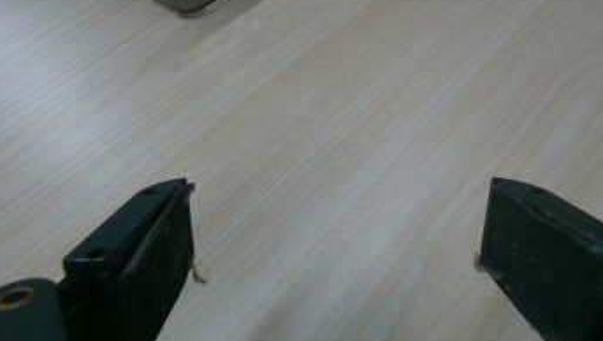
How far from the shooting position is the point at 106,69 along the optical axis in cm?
22.2

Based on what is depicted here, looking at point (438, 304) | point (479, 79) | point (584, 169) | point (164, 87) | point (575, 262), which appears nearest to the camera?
point (575, 262)

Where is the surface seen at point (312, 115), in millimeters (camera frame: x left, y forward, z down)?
(-5, 179, -26)

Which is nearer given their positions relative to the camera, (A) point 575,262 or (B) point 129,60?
(A) point 575,262

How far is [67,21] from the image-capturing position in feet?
0.861

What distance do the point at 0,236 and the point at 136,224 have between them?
0.128m

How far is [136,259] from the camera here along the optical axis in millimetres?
68

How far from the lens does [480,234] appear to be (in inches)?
5.25

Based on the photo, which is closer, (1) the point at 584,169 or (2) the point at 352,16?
(1) the point at 584,169

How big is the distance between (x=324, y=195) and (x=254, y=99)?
0.226ft

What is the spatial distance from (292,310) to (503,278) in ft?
0.216

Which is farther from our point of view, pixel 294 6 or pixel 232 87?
pixel 294 6

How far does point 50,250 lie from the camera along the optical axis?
0.152 m

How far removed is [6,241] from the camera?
0.515 feet

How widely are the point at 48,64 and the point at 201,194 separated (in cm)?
15.5

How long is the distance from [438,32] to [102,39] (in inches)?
8.06

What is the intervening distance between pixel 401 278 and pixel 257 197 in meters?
0.064

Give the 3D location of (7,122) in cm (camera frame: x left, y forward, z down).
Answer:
(15.7, 20.4, -2.6)

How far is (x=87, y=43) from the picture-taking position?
0.797 ft

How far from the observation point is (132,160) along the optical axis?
0.576 feet

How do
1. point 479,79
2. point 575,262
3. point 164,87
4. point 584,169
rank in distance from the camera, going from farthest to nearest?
point 164,87 > point 479,79 > point 584,169 > point 575,262

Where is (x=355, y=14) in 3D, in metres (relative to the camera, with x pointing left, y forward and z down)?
(-0.032, 0.224, -0.092)

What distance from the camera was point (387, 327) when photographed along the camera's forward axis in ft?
0.388
